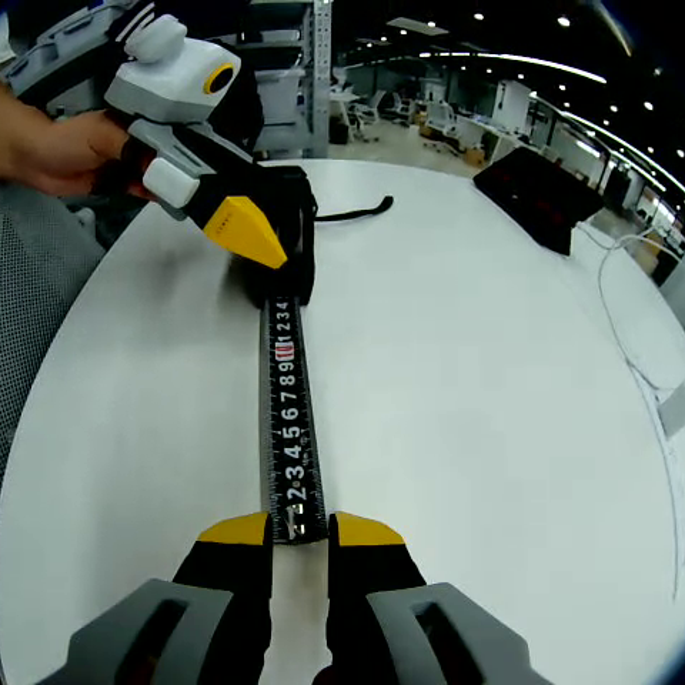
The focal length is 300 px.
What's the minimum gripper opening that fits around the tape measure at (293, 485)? around 2.4 centimetres
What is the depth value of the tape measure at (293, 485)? around 11.6 centimetres
